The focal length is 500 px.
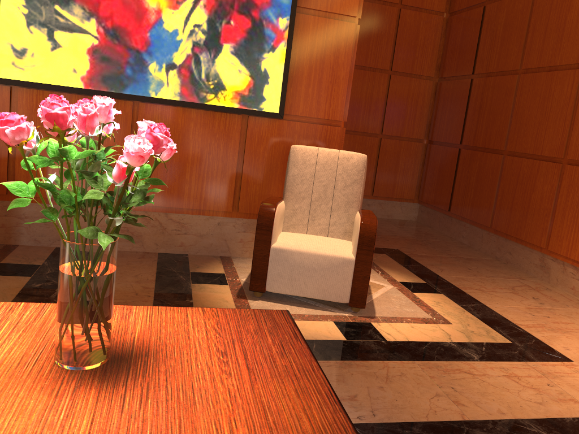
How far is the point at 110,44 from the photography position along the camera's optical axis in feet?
11.3

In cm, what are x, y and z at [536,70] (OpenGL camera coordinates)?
(233, 119, -472)

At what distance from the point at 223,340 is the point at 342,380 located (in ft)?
3.68

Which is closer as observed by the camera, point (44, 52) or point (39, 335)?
point (39, 335)

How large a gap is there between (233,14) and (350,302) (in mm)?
2165

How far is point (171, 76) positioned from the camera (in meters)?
3.57

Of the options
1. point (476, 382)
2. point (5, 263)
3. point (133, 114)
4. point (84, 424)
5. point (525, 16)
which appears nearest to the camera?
point (84, 424)

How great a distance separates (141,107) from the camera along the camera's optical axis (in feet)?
11.9

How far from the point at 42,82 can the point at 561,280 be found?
171 inches

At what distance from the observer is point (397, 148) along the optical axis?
21.3 ft

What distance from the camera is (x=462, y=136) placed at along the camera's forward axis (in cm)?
586

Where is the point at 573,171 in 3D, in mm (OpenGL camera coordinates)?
(2362, 212, -4165)

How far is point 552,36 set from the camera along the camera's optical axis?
14.9ft

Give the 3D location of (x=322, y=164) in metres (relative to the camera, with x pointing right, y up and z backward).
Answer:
(0.22, 0.22, -3.45)

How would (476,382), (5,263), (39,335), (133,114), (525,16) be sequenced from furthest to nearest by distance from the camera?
(525,16) > (133,114) > (5,263) > (476,382) > (39,335)

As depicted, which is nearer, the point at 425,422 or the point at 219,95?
the point at 425,422

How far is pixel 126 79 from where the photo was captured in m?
3.51

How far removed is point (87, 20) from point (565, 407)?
3.57 metres

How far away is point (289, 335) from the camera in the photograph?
4.62 feet

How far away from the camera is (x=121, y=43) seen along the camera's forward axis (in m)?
3.46

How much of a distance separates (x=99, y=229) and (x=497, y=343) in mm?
2612

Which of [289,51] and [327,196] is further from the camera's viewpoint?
[289,51]

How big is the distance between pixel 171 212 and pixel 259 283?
108 centimetres
